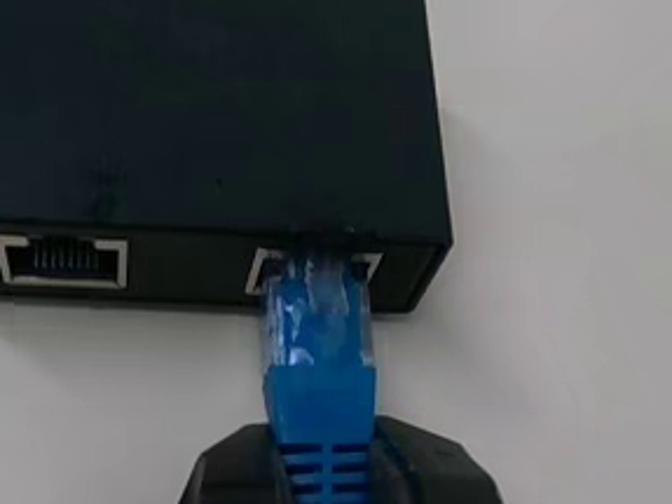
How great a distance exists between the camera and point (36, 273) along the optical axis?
103mm

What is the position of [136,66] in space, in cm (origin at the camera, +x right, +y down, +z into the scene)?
(-2.2, -2.1, 10.5)

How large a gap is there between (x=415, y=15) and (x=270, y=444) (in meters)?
0.058

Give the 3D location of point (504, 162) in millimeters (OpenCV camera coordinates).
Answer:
(23, -12, 133)

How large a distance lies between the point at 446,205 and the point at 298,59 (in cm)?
2.4

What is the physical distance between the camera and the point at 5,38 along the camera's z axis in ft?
0.338

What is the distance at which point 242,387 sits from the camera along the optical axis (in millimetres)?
110

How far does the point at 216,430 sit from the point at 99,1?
52mm

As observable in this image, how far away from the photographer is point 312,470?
91 mm

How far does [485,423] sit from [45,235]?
2.21 inches

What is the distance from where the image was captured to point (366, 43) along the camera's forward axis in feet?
0.374

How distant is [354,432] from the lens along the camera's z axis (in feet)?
0.307

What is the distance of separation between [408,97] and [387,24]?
0.011 m

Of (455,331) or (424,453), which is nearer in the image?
(424,453)

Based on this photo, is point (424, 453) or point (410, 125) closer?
point (424, 453)

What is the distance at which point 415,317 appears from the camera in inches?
4.64

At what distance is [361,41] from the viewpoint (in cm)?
11.4

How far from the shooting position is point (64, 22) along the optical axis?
106 mm

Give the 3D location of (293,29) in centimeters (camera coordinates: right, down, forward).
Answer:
(-0.5, -2.6, 11.2)

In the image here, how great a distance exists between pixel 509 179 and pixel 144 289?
5.4 centimetres

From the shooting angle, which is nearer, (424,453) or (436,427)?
(424,453)
